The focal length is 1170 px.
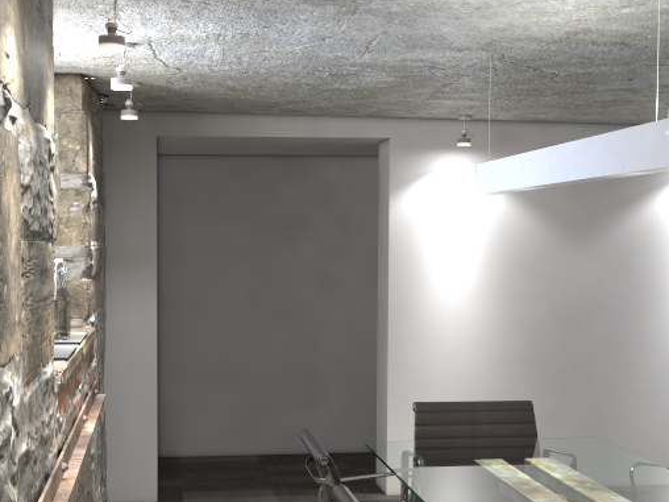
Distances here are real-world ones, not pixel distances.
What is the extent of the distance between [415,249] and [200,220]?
5.91 feet

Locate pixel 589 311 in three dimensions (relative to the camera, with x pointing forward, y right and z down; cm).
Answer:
(680, 150, 36)

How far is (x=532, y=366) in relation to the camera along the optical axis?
6.75 meters

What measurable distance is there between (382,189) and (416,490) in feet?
11.6

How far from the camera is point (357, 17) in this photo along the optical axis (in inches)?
146

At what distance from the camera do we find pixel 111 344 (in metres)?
6.40

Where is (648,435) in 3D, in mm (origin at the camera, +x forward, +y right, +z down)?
(6855, 1873, 1098)

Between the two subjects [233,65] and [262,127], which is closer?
[233,65]

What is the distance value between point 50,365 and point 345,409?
4.87m

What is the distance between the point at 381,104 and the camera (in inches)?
237

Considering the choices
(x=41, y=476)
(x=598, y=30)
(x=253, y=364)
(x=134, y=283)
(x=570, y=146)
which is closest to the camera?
(x=41, y=476)

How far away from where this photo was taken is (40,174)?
2857 mm

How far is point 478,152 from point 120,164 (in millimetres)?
2005

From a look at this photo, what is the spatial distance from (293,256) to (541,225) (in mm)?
1892

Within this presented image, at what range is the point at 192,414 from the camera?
25.7 ft

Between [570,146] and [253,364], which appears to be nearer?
[570,146]

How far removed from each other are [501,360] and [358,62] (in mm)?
2655

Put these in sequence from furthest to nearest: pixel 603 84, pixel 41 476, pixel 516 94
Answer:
pixel 516 94 → pixel 603 84 → pixel 41 476

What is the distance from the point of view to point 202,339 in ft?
25.7

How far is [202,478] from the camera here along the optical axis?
709 centimetres

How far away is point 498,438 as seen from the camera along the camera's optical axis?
4.44 m

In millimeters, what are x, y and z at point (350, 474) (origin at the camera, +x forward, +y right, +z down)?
(7210, 103, 1393)
